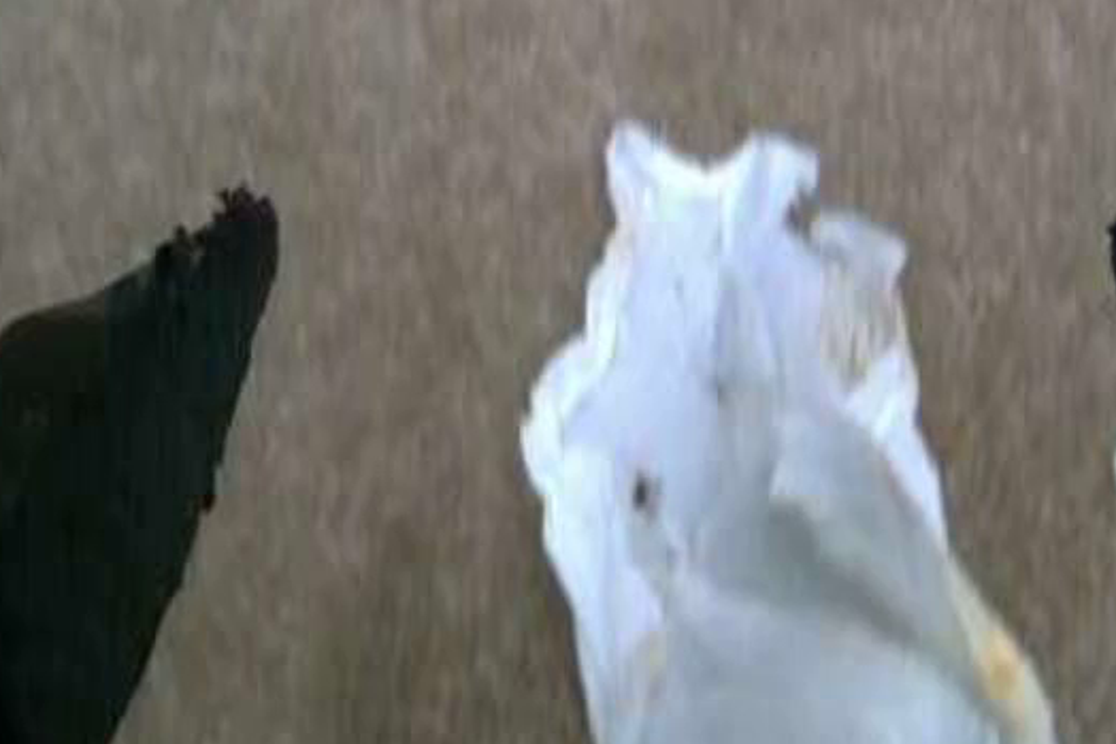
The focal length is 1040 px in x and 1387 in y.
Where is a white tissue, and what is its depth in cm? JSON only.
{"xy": [789, 647], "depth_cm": 16.4}
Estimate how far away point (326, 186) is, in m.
0.21
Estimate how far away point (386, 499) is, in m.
0.18
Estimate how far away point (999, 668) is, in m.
0.16
